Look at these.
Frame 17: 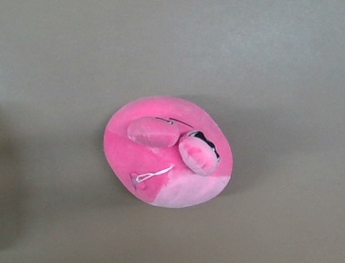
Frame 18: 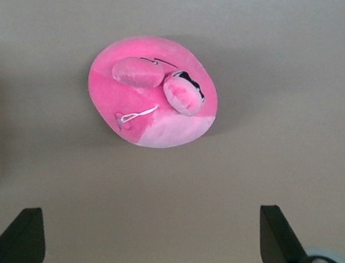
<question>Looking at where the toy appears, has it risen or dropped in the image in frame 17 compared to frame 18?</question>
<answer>Dropped.</answer>
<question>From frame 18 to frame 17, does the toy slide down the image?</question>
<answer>Yes.</answer>
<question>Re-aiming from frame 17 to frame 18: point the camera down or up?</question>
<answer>Down.</answer>
